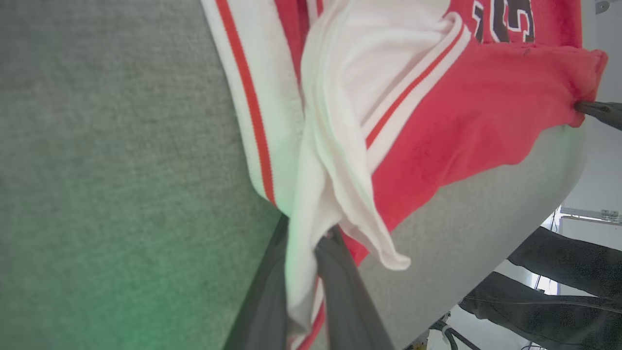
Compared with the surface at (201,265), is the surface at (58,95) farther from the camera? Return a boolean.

false

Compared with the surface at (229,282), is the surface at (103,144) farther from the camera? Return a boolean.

false

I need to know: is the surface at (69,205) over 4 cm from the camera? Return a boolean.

true

